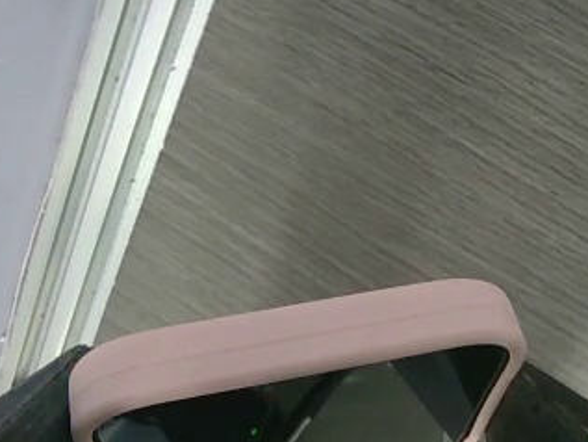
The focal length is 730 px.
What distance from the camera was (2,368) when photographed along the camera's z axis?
38.6cm

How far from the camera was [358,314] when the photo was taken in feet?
0.369

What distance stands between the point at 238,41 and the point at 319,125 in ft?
0.127

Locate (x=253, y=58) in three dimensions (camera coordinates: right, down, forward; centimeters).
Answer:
(-1.3, -5.3, 24.3)

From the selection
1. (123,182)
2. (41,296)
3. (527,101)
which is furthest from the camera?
(41,296)

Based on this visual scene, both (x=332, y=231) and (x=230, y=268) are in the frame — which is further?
(x=230, y=268)

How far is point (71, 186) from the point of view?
0.328m

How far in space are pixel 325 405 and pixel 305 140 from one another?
0.137 metres

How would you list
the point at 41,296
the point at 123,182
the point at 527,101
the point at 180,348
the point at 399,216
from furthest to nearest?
1. the point at 41,296
2. the point at 123,182
3. the point at 399,216
4. the point at 527,101
5. the point at 180,348

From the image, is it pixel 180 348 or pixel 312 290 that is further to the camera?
pixel 312 290

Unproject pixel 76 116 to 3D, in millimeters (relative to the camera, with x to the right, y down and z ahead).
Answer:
(-93, -45, 320)

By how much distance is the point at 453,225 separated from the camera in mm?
229

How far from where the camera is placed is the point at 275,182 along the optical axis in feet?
0.823

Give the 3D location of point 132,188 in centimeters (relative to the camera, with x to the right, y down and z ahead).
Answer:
(-6.2, -1.2, 28.3)

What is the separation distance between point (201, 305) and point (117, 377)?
0.169 m

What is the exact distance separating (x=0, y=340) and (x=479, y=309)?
33.5 centimetres

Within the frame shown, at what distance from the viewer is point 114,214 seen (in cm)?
29.8

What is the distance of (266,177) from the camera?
0.252 m

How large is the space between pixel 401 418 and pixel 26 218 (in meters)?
0.266

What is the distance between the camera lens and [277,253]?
10.15 inches

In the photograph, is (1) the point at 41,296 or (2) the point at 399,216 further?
(1) the point at 41,296

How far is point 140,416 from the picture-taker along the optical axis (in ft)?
0.360

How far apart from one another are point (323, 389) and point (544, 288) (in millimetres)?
131
